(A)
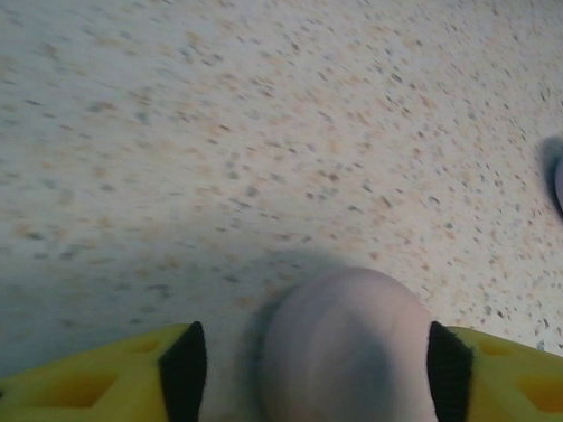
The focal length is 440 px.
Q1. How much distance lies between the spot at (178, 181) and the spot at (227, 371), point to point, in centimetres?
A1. 5.0 cm

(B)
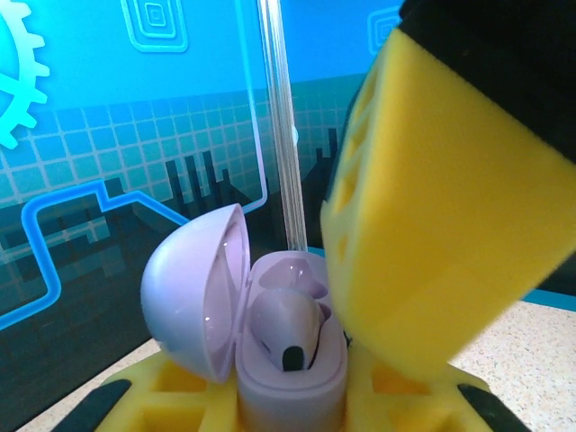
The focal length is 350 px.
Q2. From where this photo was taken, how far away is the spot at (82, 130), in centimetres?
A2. 51.0 cm

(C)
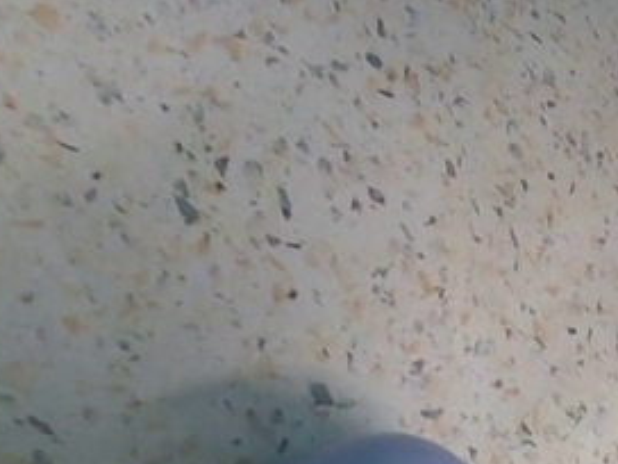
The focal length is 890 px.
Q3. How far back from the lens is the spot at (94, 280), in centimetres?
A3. 10.9 cm

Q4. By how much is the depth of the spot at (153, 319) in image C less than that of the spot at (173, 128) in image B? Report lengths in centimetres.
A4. 51.8 cm

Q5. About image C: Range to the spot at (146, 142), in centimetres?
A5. 12.0 cm

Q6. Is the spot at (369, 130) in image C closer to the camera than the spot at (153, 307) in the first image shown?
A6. No

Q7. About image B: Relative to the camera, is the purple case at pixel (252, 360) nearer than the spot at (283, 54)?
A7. Yes

